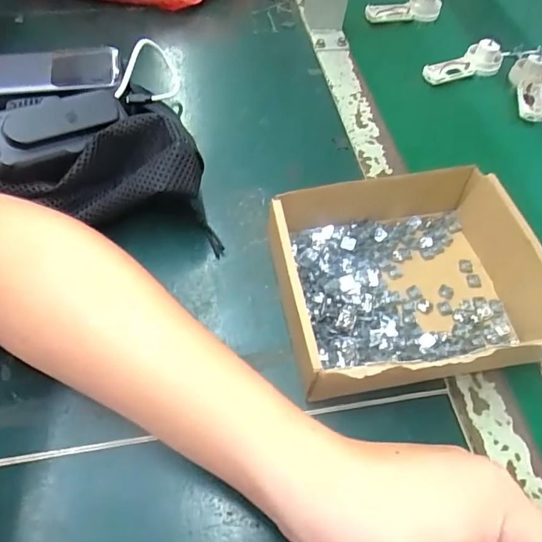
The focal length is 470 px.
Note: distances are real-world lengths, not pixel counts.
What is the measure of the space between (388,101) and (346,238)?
43.6cm

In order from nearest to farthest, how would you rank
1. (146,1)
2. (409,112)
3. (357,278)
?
1. (357,278)
2. (146,1)
3. (409,112)

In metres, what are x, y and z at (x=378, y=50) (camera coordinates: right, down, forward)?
(0.146, -0.298, 0.627)

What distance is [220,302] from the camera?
1.120 feet

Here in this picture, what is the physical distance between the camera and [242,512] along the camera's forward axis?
0.879 ft

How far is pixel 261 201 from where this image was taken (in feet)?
1.294

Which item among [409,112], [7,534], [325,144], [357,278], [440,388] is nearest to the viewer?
[7,534]

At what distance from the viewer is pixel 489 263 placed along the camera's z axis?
35.3 cm

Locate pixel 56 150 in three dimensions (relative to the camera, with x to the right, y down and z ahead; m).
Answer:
(-0.155, -0.088, 0.332)

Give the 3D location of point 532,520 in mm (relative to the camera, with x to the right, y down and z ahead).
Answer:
(110, 105, 202)

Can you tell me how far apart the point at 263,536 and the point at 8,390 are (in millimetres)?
181

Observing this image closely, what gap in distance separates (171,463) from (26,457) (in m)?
0.087

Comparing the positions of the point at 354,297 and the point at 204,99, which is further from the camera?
the point at 204,99

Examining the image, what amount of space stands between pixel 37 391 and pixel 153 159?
17.0cm

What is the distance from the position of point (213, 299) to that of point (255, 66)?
28.0 cm

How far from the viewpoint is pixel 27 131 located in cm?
32.0

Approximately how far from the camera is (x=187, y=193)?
0.328 m

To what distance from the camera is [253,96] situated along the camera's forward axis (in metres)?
0.458

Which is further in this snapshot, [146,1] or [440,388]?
[146,1]

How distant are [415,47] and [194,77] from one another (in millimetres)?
328

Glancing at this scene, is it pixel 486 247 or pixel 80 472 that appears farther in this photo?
pixel 486 247

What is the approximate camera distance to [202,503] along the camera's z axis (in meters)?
0.269

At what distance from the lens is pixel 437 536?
19.2cm
